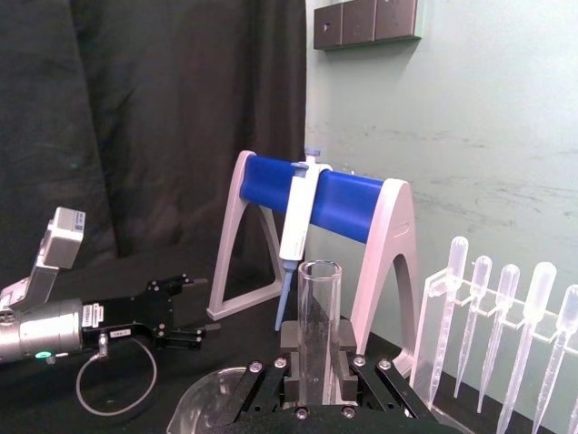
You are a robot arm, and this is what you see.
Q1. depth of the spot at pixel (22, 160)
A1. roughly 65.7 cm

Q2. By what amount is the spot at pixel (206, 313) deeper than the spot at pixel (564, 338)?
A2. roughly 34.4 cm

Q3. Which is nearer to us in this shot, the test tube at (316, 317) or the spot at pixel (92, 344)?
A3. the test tube at (316, 317)

